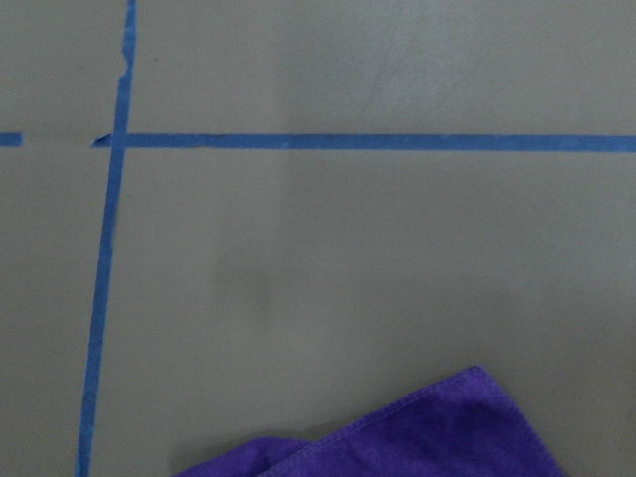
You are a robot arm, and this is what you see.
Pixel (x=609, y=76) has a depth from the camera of 26.8 cm.
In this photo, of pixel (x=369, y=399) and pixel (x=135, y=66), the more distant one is pixel (x=135, y=66).
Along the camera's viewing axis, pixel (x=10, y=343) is 29.6 cm out.
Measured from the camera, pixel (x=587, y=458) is 24.6 cm away.
